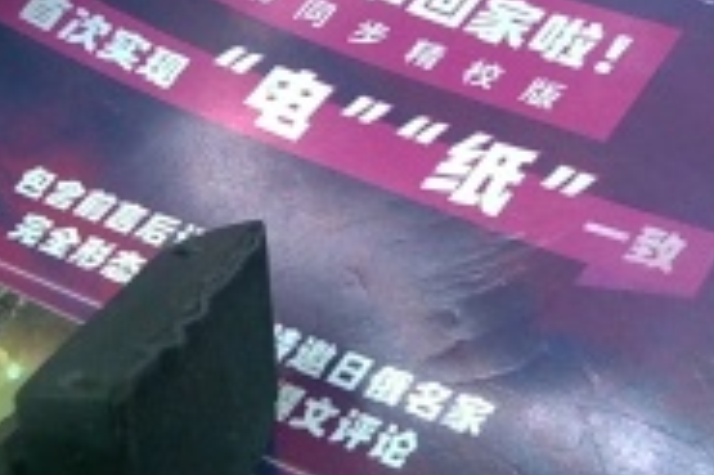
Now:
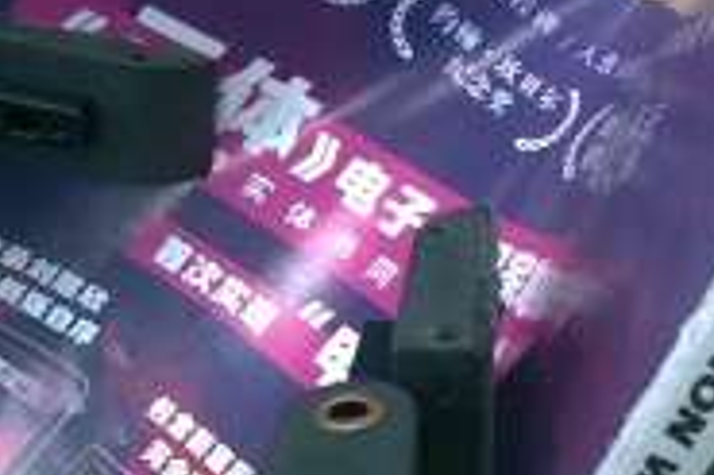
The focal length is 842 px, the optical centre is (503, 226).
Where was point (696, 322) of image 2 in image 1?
moved
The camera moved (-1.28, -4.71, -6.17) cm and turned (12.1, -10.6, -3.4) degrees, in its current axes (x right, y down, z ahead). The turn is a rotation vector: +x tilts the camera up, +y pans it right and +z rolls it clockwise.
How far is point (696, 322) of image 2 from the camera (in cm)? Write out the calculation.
In image 1: it moved, so can't triangulate
Estimated depth ≈ 6.2 cm
